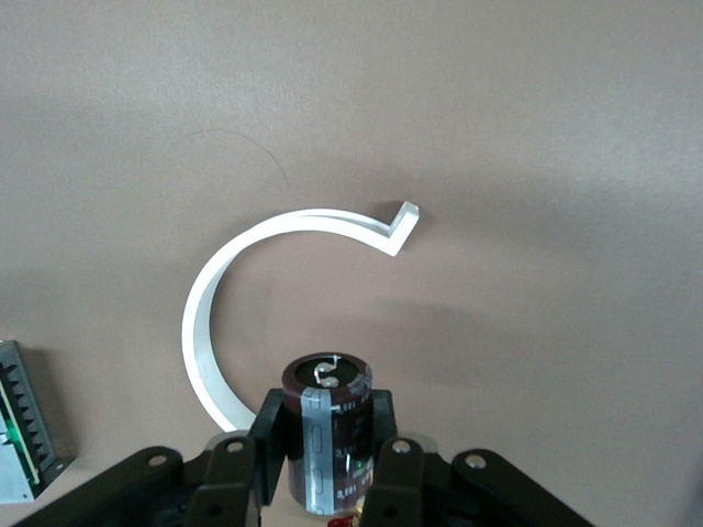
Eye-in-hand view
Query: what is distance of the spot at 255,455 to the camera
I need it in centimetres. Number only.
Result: 11.4
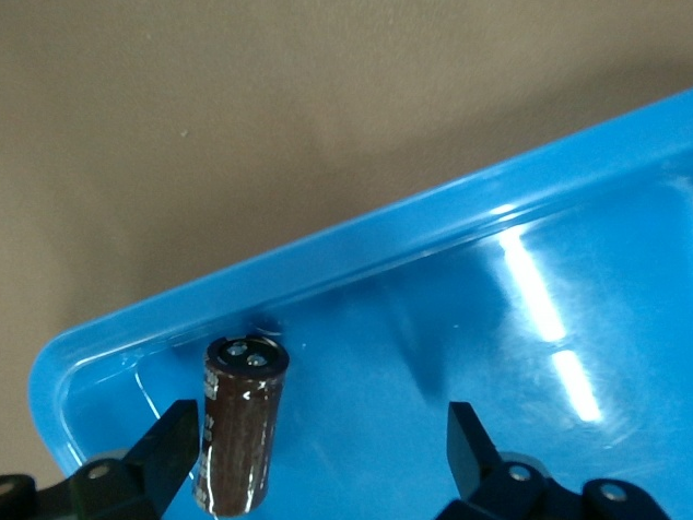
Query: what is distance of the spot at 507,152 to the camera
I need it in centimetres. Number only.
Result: 13.5
